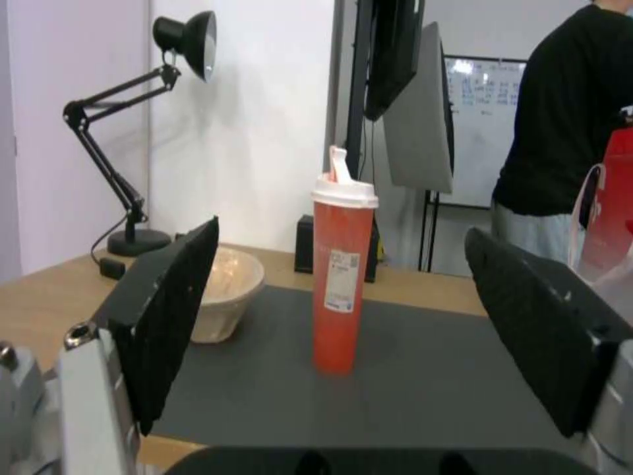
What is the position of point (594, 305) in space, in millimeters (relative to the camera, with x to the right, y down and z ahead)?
(75, 14, 84)

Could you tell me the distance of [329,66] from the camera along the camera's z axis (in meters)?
0.895

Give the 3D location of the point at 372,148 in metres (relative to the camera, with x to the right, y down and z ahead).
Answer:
(0.555, -0.627, 3.007)

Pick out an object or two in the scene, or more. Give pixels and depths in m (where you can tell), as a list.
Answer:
- red cup (341, 278): 0.397 m
- bowl (227, 289)

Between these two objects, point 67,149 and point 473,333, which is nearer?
point 473,333

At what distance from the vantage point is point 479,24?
2717 mm

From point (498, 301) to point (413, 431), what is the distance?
0.900 ft

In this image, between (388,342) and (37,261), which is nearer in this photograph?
(388,342)

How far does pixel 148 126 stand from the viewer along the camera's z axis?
95.3 cm

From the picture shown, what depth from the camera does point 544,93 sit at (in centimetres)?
121.8

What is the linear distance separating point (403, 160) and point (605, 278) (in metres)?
1.736

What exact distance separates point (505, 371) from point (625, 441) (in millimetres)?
458

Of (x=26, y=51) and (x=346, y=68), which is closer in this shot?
(x=26, y=51)

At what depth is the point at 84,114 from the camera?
0.770 m

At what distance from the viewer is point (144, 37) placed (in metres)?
0.910

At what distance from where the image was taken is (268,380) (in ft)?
1.308

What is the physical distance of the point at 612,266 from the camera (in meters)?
0.433

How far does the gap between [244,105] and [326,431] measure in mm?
775
